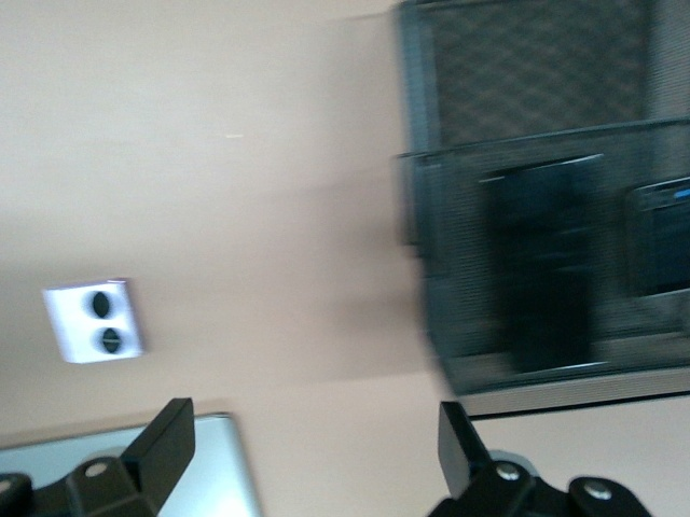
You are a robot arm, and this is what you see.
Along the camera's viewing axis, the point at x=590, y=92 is 40 cm out.
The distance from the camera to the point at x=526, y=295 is 31 cm.
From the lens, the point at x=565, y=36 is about 39 cm away.
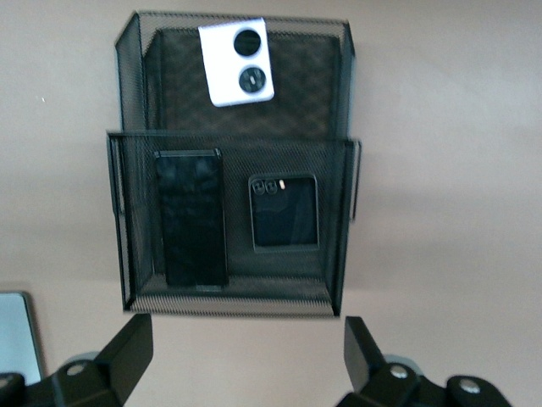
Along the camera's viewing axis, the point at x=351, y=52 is 34 cm out.
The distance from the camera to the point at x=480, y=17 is 44 cm.
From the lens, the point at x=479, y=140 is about 48 cm away.
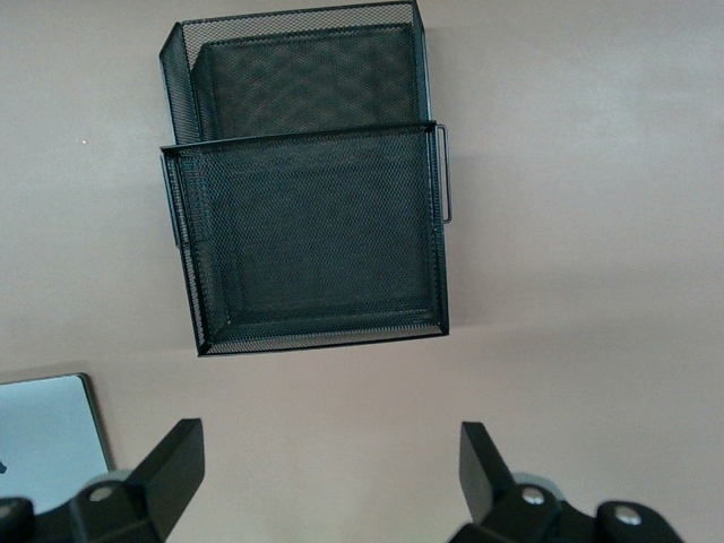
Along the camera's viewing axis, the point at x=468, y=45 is 51 cm out.
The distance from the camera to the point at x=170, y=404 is 60 cm.
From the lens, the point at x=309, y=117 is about 53 cm away.
